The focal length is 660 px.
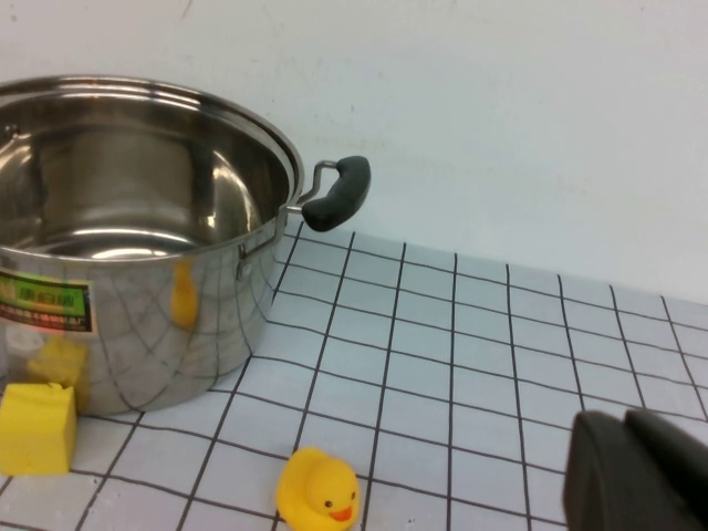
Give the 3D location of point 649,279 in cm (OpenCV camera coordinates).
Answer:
(23.4, 0.5, 51.3)

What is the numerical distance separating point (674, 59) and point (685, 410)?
0.719ft

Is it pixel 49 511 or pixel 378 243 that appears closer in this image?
pixel 49 511

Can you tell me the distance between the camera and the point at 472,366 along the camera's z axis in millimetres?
404

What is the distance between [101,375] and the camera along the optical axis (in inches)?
11.76

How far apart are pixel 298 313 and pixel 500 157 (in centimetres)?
18.3

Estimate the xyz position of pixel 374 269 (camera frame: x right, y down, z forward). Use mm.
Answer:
(21, -2, 459)

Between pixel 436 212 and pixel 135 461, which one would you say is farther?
pixel 436 212

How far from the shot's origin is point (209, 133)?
38.6 cm

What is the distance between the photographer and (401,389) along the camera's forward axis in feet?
1.230

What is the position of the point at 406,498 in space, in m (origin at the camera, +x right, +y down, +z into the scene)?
(0.030, 0.109, 0.322)

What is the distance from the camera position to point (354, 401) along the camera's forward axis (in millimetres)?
361

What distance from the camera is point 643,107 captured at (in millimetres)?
437

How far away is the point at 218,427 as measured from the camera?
329mm

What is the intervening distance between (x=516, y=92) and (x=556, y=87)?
26 millimetres

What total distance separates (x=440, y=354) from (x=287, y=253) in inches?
4.94

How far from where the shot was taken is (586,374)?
0.424 m

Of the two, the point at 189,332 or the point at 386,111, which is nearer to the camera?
the point at 189,332

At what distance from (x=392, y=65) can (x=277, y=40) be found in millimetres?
76

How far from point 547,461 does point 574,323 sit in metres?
0.133

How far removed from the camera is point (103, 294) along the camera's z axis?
26.8cm
